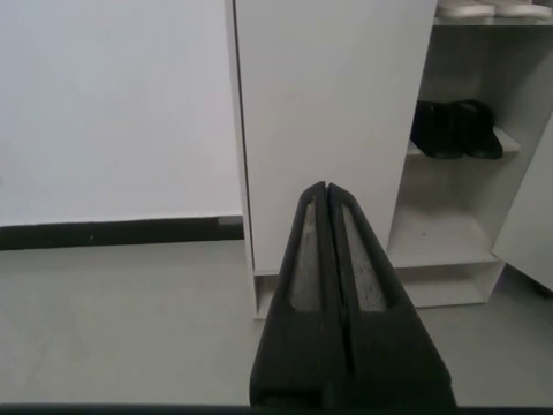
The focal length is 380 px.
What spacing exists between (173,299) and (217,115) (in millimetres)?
425

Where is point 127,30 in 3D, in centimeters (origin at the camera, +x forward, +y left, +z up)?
(72.5, 27.8, 33.0)

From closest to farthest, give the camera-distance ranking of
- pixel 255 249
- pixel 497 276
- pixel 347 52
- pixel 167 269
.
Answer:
pixel 347 52 < pixel 255 249 < pixel 497 276 < pixel 167 269

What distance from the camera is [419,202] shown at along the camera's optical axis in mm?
890

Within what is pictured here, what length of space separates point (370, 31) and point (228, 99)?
0.39 meters

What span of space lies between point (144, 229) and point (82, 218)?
0.490 feet

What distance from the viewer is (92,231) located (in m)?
0.97

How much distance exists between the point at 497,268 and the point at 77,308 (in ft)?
3.04

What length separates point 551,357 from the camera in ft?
2.45

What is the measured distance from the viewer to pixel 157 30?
0.73 meters

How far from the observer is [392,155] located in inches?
23.03

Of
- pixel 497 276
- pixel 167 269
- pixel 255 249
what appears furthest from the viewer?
pixel 167 269

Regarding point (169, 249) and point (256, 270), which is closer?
point (256, 270)

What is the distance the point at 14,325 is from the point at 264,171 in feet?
2.25

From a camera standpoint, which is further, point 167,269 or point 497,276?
point 167,269

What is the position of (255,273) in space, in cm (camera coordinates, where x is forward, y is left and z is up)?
(70.1, 3.9, -12.3)

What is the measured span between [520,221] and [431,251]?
0.577 ft

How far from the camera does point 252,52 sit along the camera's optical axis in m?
0.47

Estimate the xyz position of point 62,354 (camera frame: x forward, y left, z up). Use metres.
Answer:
(0.793, 0.438, -0.302)

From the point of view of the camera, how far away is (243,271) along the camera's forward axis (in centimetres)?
92.7

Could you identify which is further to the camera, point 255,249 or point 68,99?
point 68,99

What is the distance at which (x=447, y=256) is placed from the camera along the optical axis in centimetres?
76.8

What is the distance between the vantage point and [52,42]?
0.73m
